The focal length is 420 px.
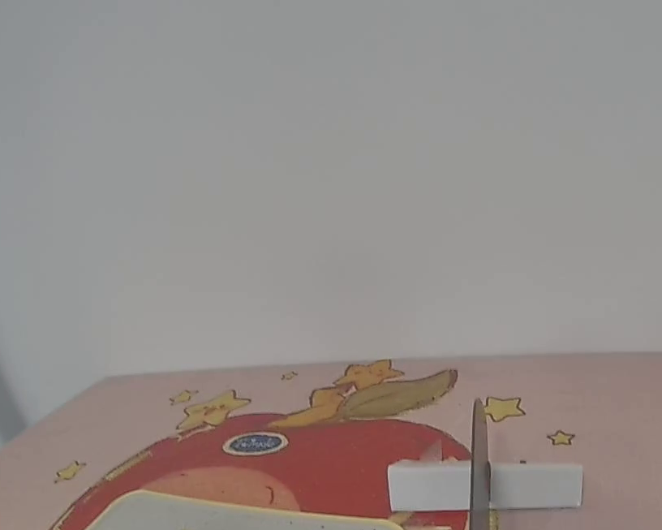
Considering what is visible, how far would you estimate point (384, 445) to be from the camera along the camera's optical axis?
29.8cm

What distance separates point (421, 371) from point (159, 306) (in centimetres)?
38.7

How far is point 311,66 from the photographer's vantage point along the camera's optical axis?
448 mm

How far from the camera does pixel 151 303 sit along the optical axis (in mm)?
611

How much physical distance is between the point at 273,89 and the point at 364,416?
13.82 inches

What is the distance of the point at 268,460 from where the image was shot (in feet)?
1.042

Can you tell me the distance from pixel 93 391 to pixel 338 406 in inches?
18.49

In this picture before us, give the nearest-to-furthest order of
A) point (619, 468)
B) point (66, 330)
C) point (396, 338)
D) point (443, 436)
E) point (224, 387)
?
point (619, 468) < point (443, 436) < point (396, 338) < point (224, 387) < point (66, 330)

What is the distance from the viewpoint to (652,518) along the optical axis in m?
0.151

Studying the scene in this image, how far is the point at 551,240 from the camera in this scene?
0.371m

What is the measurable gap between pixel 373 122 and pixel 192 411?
35.5 centimetres

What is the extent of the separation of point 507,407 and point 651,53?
0.345 meters

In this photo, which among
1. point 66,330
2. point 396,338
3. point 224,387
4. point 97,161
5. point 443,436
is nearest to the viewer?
point 443,436

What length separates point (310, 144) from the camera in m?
0.463

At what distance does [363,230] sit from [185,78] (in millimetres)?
289

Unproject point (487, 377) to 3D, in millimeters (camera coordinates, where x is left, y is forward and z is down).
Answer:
(-146, 370, 102)

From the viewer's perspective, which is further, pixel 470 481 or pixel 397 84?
pixel 397 84

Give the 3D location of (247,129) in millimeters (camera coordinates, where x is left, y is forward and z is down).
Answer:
(95, 491, -151)

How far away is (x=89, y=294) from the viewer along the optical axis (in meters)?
0.670

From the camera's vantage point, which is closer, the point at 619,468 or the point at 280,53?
the point at 619,468

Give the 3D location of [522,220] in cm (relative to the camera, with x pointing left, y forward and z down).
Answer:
(-17.5, 38.1, -4.9)

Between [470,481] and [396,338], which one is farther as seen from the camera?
[396,338]

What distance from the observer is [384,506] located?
0.752 feet
